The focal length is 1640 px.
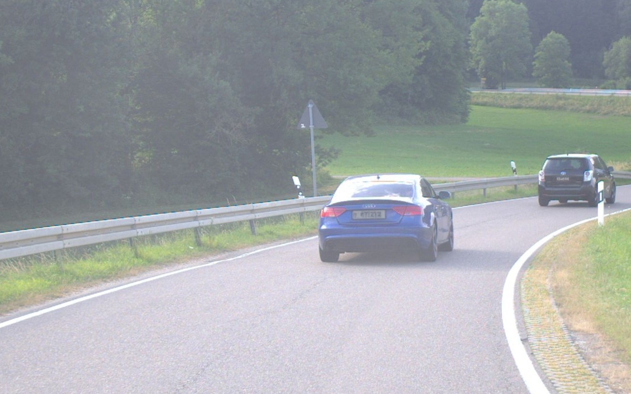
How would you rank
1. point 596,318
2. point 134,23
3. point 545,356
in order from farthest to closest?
1. point 134,23
2. point 596,318
3. point 545,356

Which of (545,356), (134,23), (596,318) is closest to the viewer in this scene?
(545,356)

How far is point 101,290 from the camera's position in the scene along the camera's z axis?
20.6 metres

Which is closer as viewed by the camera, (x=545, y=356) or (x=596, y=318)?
(x=545, y=356)

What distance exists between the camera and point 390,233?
23876 millimetres

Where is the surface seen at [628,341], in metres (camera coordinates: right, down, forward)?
(2.86, 1.32, 14.93)

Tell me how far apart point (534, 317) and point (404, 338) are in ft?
8.86

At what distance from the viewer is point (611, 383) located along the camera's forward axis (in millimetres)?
12147

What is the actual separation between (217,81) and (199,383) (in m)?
67.1

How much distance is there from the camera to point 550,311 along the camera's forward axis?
17.9 m

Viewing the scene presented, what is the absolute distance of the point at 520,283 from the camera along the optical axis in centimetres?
2161

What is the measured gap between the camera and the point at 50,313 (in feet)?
56.8

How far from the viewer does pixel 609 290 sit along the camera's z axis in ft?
66.8

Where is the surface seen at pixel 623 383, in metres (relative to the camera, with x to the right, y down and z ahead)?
(2.31, 1.39, 12.27)

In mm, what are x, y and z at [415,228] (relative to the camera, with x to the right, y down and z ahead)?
(1467, 465, 24127)

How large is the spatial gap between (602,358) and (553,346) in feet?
2.18

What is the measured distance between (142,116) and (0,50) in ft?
23.7

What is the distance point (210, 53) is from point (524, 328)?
63.7 m

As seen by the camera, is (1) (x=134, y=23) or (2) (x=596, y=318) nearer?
(2) (x=596, y=318)

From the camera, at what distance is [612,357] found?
46.4 feet

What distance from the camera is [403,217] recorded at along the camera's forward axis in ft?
78.9

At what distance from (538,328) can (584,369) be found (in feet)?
10.4
